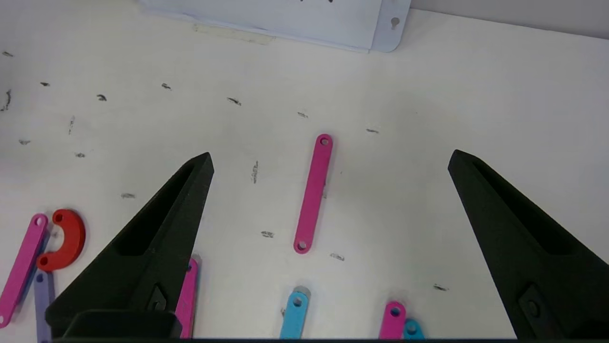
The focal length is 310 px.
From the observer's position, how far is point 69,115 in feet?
1.256

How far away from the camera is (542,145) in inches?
12.31

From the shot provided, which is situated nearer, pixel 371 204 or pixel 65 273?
pixel 371 204

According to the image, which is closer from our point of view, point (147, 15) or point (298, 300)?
point (298, 300)

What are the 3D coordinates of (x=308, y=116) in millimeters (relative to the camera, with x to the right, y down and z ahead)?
(3, -65, 346)

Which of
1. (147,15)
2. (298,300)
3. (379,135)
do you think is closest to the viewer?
(298,300)

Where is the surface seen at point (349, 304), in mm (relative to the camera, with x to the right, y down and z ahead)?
(44, 129, 310)

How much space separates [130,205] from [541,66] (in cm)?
47.6

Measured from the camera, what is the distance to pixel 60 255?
347mm

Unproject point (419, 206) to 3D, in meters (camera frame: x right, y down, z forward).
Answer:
(0.116, 0.032, 0.317)

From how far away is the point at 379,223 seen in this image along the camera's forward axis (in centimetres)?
31.9

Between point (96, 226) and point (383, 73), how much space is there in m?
0.371

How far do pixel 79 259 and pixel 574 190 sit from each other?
0.533 metres

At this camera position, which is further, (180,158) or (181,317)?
(180,158)

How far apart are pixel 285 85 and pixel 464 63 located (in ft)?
0.648

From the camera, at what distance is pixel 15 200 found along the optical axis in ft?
1.224

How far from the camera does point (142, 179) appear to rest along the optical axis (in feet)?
1.173

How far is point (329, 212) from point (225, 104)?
0.567ft

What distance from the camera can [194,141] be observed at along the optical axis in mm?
358

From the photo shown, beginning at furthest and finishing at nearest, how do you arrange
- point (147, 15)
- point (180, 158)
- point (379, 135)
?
point (147, 15), point (180, 158), point (379, 135)

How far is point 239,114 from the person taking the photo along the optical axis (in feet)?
1.170

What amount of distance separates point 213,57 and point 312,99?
0.134 metres

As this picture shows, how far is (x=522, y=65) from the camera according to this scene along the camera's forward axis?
327mm
